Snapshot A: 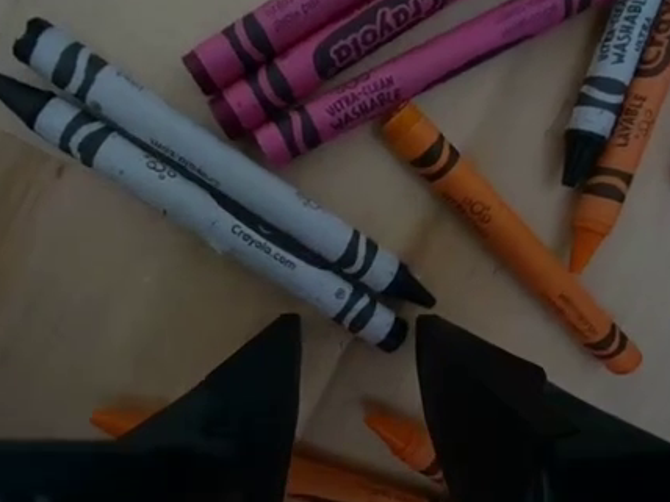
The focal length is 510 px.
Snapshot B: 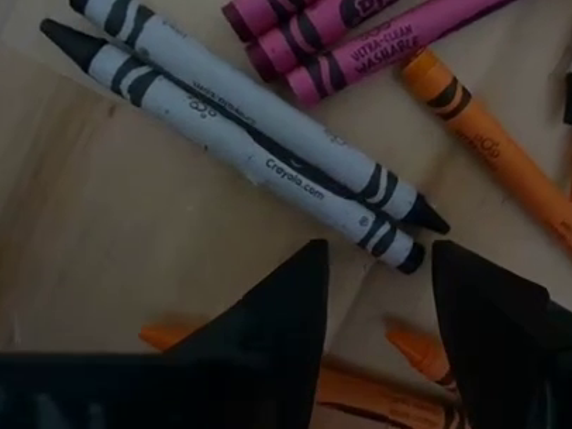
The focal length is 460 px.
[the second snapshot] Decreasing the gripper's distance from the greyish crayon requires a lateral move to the left.
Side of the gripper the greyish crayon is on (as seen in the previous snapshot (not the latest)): left
